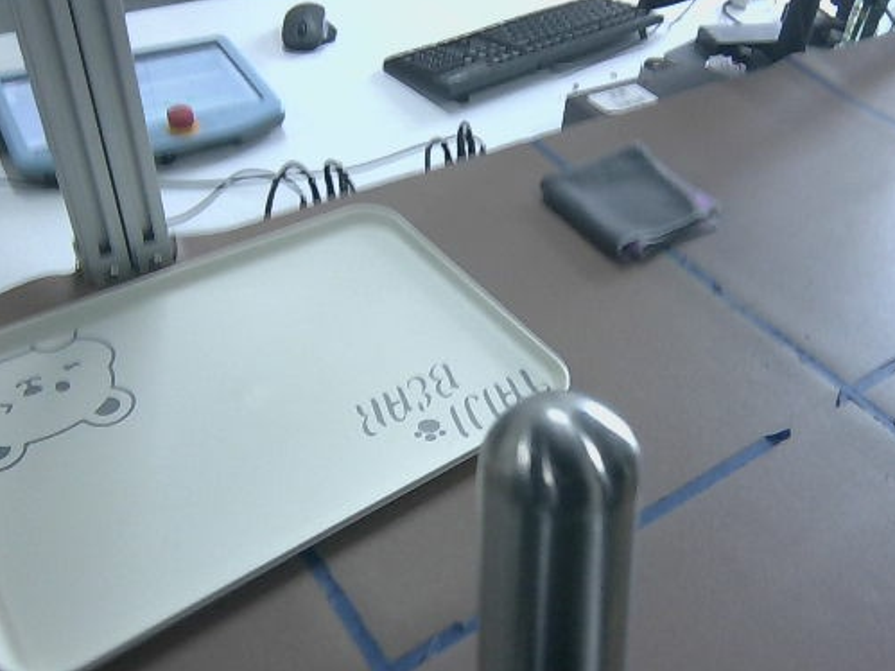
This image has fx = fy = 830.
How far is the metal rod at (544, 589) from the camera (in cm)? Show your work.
Physical span ≈ 2.3 cm
Endpoints: (480, 589), (627, 590)
Span in the image = √((627 - 480)² + (590 - 589)²) = 147 px
Depth = focal length · physical span / span in the image = 830 · 2.3 / 147 = 13.0 cm
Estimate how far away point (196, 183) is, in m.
0.901
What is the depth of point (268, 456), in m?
0.521
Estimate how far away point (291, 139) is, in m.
0.991
